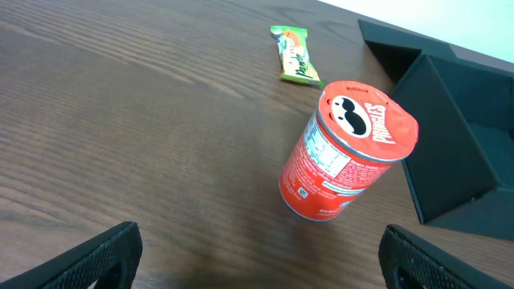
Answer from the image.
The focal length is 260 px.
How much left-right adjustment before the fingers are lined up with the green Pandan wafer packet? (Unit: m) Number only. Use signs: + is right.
0.051

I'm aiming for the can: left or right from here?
right

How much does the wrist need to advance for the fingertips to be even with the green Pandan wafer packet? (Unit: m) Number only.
0.265

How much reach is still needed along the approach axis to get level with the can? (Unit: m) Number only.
0.079

